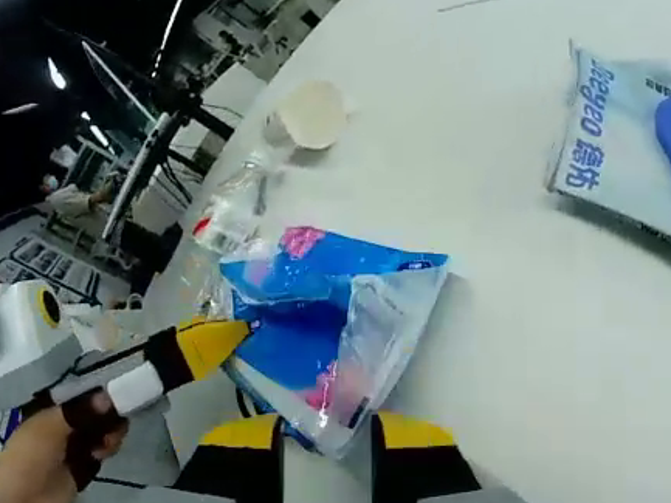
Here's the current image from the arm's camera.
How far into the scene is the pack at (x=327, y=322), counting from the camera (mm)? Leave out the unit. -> 157
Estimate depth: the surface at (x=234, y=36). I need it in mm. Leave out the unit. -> 4100
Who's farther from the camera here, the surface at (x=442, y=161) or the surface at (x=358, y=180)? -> surface at (x=358, y=180)
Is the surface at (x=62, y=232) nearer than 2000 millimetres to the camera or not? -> No.
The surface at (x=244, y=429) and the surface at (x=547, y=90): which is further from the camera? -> surface at (x=547, y=90)
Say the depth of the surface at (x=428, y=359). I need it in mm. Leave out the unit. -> 142
